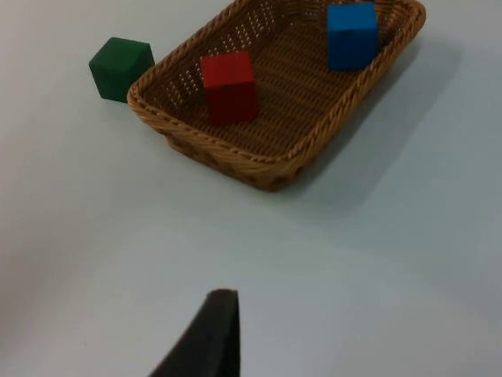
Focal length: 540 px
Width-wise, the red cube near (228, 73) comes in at 0.047 m.
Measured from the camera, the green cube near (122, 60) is 0.572 m away.
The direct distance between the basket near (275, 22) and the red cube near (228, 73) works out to 0.159 m.
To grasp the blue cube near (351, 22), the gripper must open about 0.052 m.
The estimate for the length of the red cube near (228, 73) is 0.069 m.
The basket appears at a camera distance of 0.647 m.
